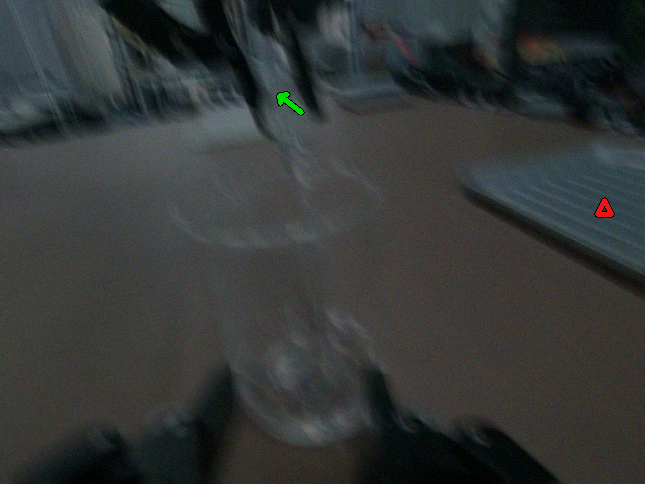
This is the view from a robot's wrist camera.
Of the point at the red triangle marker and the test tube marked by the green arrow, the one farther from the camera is the point at the red triangle marker.
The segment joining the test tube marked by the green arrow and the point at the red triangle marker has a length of 11 in.
